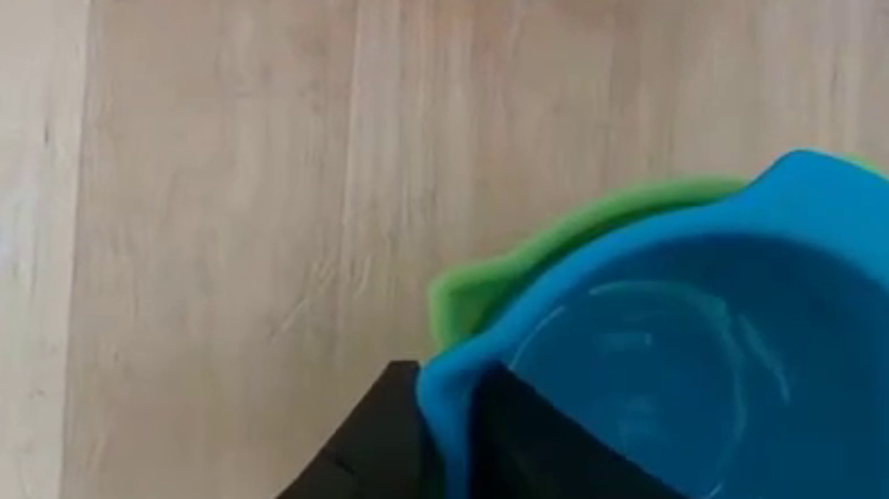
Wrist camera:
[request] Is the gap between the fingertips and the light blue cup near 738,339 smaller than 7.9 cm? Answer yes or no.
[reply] Yes
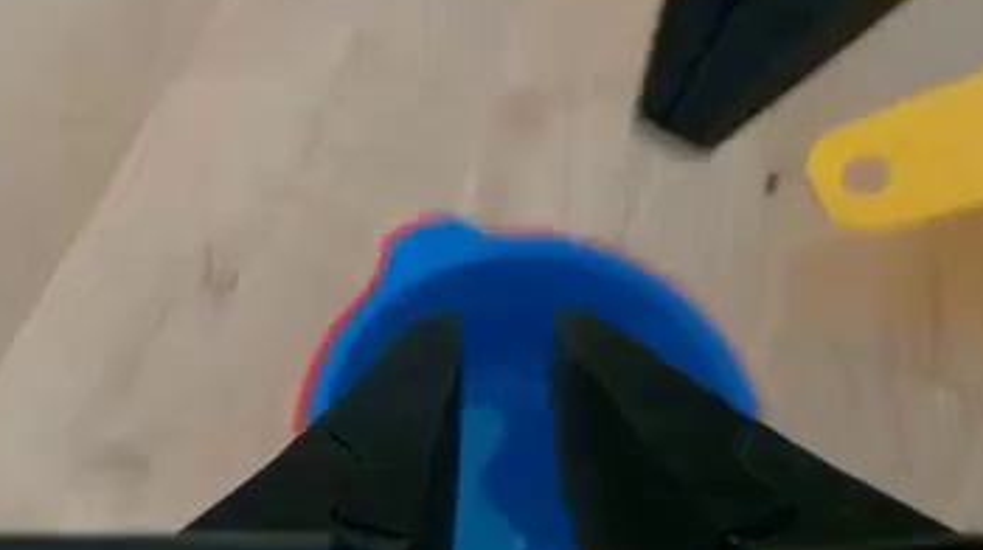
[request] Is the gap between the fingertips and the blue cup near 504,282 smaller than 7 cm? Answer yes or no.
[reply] Yes
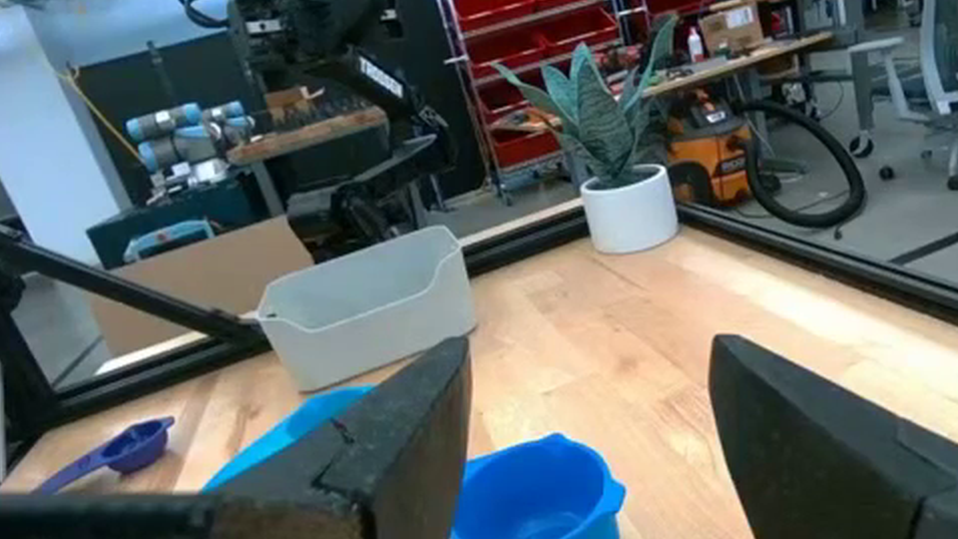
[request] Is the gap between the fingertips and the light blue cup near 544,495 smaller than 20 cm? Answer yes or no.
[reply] No
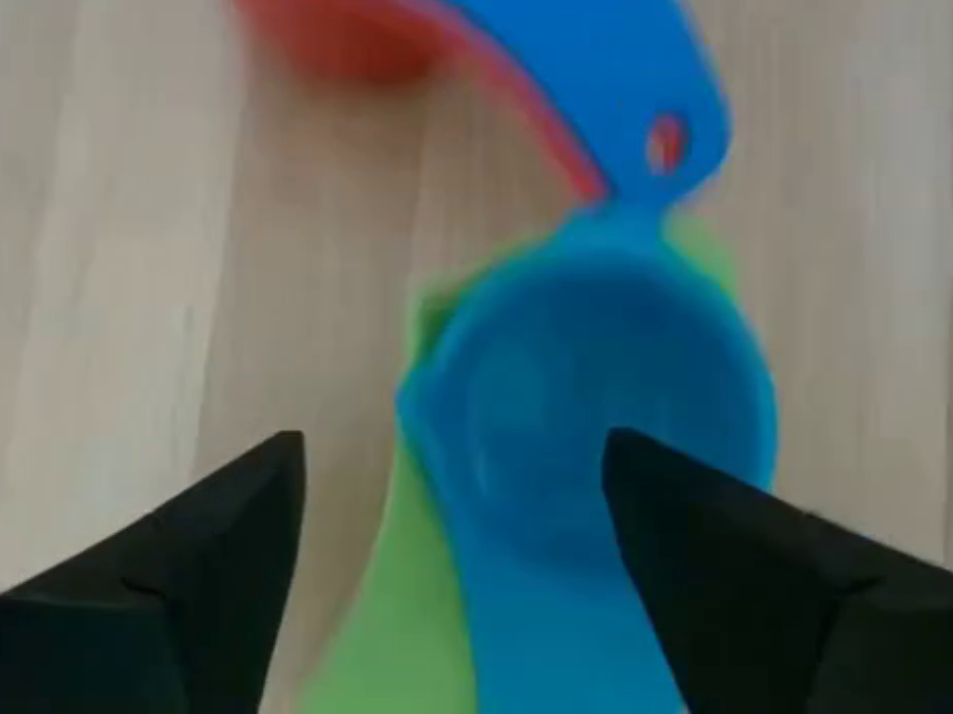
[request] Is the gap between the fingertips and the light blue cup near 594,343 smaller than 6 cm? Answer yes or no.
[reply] Yes
